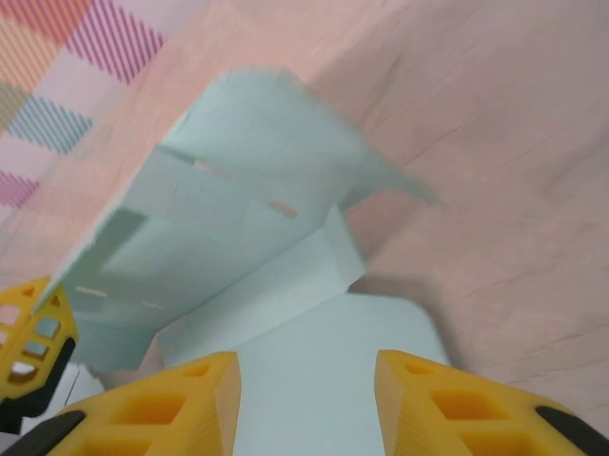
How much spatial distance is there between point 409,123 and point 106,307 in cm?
23.7

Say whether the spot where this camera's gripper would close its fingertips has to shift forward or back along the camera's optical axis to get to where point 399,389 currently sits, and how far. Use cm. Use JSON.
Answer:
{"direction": "back", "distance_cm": 2.1}

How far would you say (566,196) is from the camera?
0.171 metres

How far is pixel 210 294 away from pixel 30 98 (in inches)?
16.31

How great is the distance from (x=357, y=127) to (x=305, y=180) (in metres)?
0.082

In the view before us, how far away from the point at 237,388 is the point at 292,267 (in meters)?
0.160

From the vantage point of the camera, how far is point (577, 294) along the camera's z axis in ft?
0.525

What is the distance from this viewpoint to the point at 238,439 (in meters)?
0.250

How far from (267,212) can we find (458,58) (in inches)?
5.68

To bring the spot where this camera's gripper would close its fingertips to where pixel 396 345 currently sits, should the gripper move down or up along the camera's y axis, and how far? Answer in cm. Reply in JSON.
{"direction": "down", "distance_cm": 2.7}

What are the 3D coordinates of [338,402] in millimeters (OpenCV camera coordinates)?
(22, 99, 214)

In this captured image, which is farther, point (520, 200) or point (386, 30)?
point (386, 30)

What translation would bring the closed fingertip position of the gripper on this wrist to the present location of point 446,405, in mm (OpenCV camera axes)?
(26, -2, -22)

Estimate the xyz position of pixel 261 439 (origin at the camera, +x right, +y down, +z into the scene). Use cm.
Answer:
(-2.5, 13.6, 24.0)

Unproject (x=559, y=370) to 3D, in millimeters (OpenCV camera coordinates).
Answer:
(110, 60, 158)

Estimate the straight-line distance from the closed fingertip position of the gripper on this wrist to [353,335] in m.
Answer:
0.130

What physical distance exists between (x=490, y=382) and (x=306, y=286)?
17.3 cm

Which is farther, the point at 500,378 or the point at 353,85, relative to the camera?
the point at 353,85

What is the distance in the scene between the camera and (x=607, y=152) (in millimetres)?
165

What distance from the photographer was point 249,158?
0.553 feet

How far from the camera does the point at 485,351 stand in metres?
0.176

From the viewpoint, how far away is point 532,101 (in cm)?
18.9

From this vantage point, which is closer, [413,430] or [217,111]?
[413,430]

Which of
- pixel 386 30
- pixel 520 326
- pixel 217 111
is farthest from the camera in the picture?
pixel 386 30

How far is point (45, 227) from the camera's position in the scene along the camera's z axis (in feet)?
1.830

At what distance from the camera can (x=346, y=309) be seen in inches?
8.75

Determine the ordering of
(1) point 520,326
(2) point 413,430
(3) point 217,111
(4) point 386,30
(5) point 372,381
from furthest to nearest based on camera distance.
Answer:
(4) point 386,30 > (5) point 372,381 > (1) point 520,326 > (3) point 217,111 > (2) point 413,430
